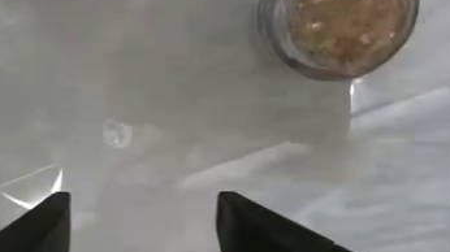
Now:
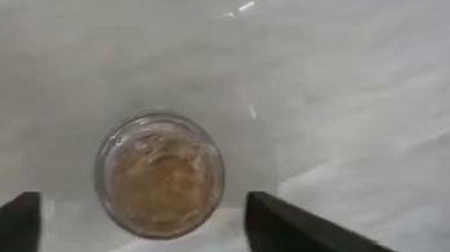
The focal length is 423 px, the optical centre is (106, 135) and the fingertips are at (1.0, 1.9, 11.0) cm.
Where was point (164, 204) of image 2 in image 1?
[349, 36]
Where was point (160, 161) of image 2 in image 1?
out of view
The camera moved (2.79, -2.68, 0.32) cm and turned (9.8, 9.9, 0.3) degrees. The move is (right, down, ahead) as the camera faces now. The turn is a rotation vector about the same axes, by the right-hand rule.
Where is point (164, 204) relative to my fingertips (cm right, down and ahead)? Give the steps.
In image 1: (349, 36)
Lens distortion: small
Corrected for the turn = (349, 36) rotated by (-9.8, -9.9, -0.3) degrees = (255, 114)
Shift in x = 255 - 164 = 91 px
Pixels from centre = 255 - 106 = 149 px
Depth = (focal length * move right - pixels from centre * move ahead) / shift = (423 * 2.79 - 149 * 0.32) / 91 = (1180.17 - 47.68) / 91 = 1132.49 / 91 = 12.4 cm
Right of the camera = (x - centre x) * depth / focal length = (164 - 106) * 12.4 / 423 = 1.7 cm
Down from the camera = (y - centre y) * depth / focal length = (204 - 135) * 12.4 / 423 = 2.0 cm
From the fingertips = (right, down, depth) - fingertips = (1.7, 2.0, 12.4) - (1.0, 1.9, 11.0) = (0.7, 0.1, 1.4) cm
Would the fingertips close on that exact spot? maybe
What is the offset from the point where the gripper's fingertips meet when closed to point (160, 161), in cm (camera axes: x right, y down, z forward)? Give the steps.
In image 1: out of view, so can't triangulate
Depth by eye ≈ 12.2 cm
Right of the camera = (x - centre x) * depth / focal length = (160 - 106) * 12.2 / 423 = 1.6 cm
Down from the camera = (y - centre y) * depth / focal length = (161 - 135) * 12.2 / 423 = 0.7 cm
From the fingertips = (right, down, depth) - fingertips = (1.6, 0.7, 12.2) - (1.0, 1.9, 11.0) = (0.6, -1.2, 1.2) cm
Would the fingertips close on that exact spot? no
